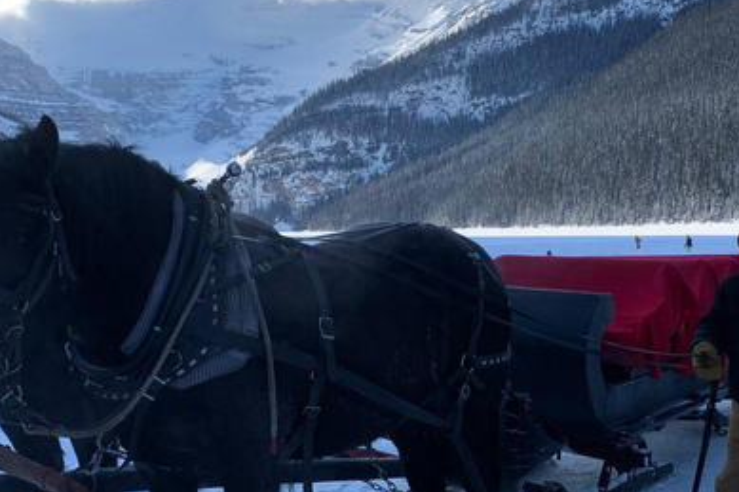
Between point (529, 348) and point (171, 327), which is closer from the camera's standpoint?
point (171, 327)

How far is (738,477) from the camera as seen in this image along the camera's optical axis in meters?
4.47

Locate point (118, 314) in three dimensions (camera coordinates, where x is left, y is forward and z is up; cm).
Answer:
(97, 308, -26)

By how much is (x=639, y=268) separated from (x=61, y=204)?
4.37m

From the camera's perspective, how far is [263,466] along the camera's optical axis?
3.18 meters

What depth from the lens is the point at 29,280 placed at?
2816mm

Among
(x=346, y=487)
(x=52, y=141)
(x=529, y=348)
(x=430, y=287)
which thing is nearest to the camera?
(x=52, y=141)

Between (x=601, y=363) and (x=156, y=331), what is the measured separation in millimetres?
3344

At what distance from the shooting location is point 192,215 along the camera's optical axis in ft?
10.9

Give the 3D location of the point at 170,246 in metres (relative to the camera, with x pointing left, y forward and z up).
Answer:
(0.79, 3.17, 0.00)

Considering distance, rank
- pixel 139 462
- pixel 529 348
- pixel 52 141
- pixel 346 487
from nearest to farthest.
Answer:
pixel 52 141, pixel 139 462, pixel 529 348, pixel 346 487

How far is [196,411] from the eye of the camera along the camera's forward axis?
3129 mm

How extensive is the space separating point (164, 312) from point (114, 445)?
0.78 meters

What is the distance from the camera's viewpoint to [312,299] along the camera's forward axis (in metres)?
3.48

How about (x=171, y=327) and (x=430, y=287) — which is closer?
(x=171, y=327)

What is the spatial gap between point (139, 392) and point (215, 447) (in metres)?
0.38

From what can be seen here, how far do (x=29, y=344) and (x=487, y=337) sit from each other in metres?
2.31

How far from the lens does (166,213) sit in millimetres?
3240

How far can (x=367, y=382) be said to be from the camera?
11.8 feet

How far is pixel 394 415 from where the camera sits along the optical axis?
3.82 meters

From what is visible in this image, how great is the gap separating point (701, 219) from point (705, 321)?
78.6 meters

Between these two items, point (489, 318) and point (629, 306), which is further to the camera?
point (629, 306)

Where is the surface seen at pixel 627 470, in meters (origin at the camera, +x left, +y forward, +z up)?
(-1.65, 5.24, -1.44)
